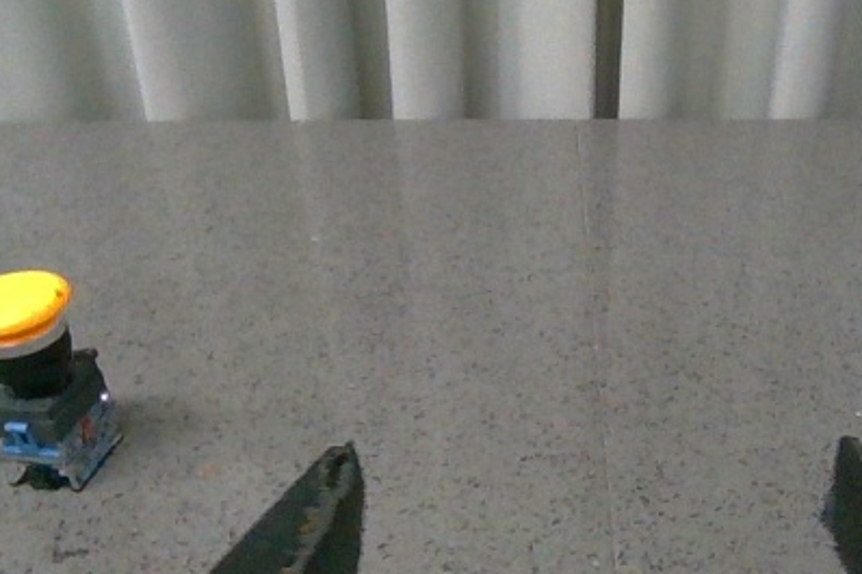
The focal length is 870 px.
What's the depth of the yellow button in this frame? A rough figure will do. Reply in plain English.
Relative to the camera, the yellow button sits at a depth of 29 centimetres.
Looking down from my wrist, is the yellow button off to my left? Reply YES or NO.
YES
